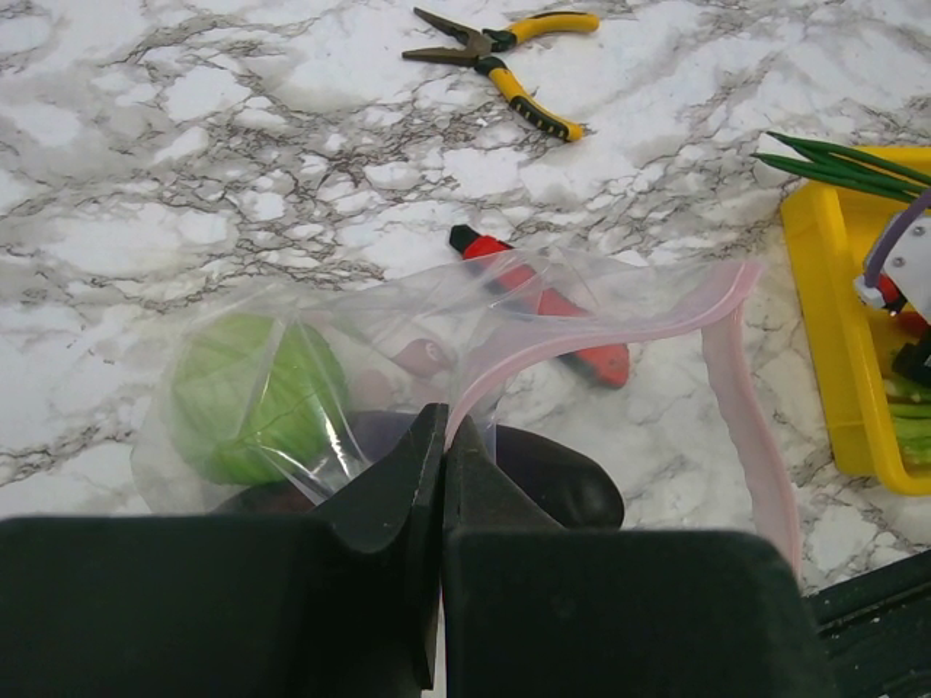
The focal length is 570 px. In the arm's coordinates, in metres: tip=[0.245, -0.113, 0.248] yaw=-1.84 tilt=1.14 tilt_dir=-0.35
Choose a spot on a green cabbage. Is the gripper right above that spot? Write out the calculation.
Green cabbage: at (256, 384)
Going straight down, the gripper lands at: (402, 473)
Error right in the picture: about -0.077 m
Error up in the picture: about 0.040 m
Picture right, in the arm's axes = (cos(yaw), sin(yaw)) = (cos(-1.84), sin(-1.84)) = (-0.266, -0.964)
Picture up, in the arm's axes = (-sin(yaw), cos(yaw)) = (0.964, -0.266)
Move = error right * picture right + error up * picture up = -0.077 * (-0.266, -0.964) + 0.040 * (0.964, -0.266) = (0.059, 0.064) m
Goal = tip + move = (0.245, -0.113) + (0.059, 0.064) = (0.304, -0.049) m
Length of the move = sqrt(0.059^2 + 0.064^2) = 0.087 m
Lined up (within 0.02 m)? 0.087 >= 0.02, so no
